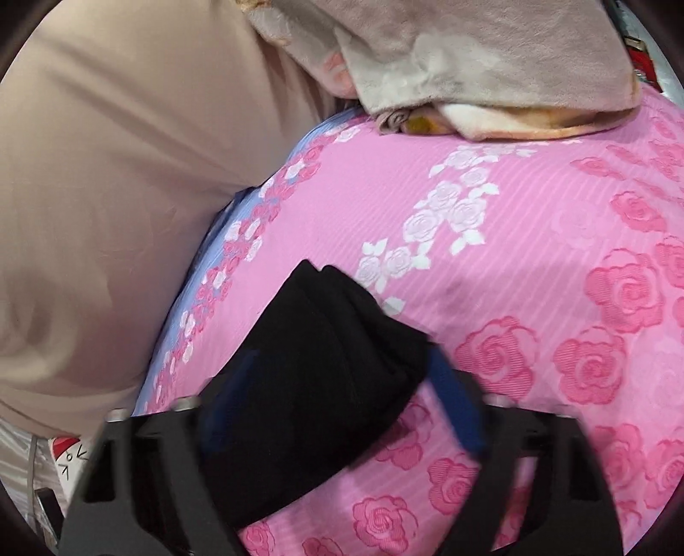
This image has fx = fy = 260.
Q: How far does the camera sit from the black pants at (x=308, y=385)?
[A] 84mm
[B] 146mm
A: [B] 146mm
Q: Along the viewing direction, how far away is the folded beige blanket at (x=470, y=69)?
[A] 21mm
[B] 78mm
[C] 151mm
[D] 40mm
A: [C] 151mm
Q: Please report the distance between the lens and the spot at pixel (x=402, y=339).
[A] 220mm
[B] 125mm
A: [B] 125mm
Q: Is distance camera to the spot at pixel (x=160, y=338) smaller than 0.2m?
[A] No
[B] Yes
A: [A] No
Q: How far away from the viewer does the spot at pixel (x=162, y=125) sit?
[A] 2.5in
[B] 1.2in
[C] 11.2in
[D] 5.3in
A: [C] 11.2in
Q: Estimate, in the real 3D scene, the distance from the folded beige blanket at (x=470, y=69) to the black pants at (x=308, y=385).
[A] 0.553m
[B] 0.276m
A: [B] 0.276m
